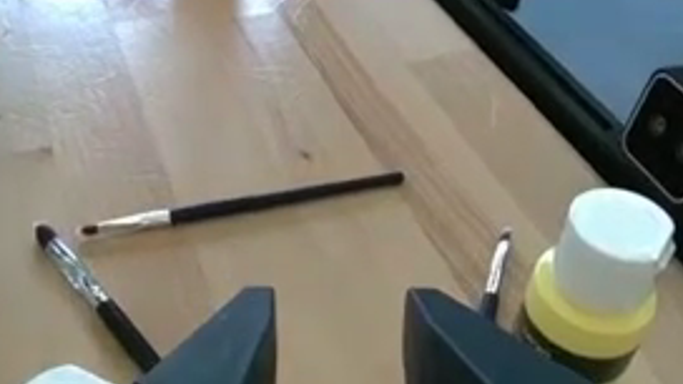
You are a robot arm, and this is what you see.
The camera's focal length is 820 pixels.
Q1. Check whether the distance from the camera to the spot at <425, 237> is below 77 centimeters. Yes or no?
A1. yes

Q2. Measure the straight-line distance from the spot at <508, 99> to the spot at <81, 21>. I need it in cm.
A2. 23.8 centimeters

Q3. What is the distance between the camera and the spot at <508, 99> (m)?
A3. 0.424 meters

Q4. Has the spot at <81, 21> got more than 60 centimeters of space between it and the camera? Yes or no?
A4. no

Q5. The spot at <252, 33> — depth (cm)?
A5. 45.1 centimeters

